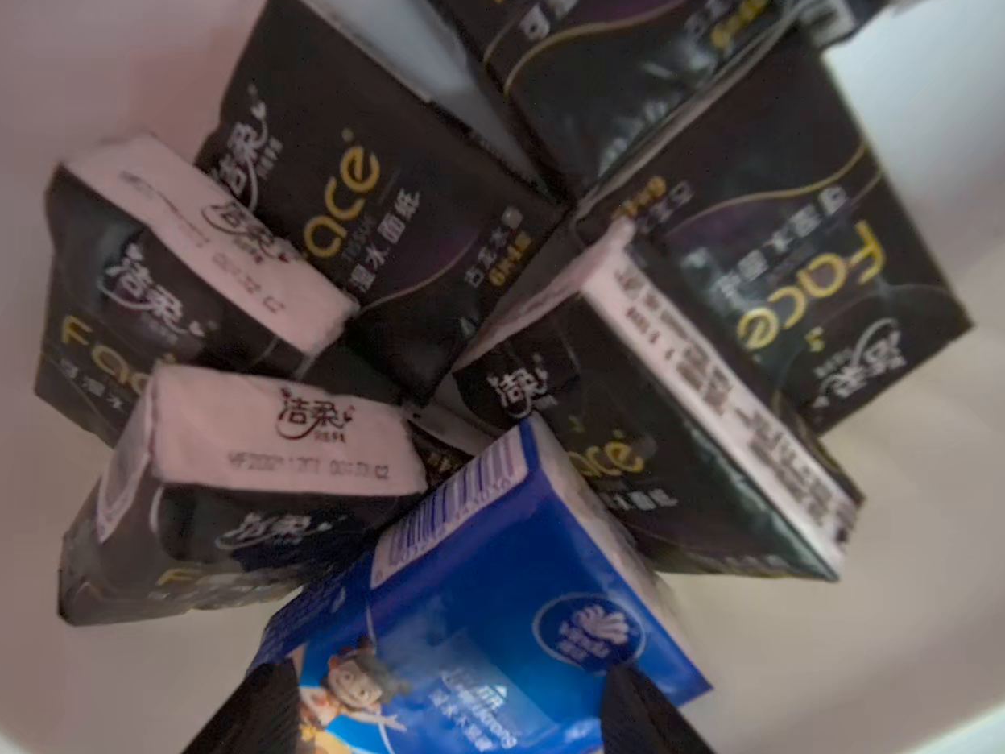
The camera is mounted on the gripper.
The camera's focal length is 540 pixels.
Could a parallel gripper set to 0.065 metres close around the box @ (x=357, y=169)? Yes
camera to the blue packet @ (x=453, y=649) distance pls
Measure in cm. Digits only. 9.1
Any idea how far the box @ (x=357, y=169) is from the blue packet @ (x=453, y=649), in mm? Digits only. 79
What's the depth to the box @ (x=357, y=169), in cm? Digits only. 9.6
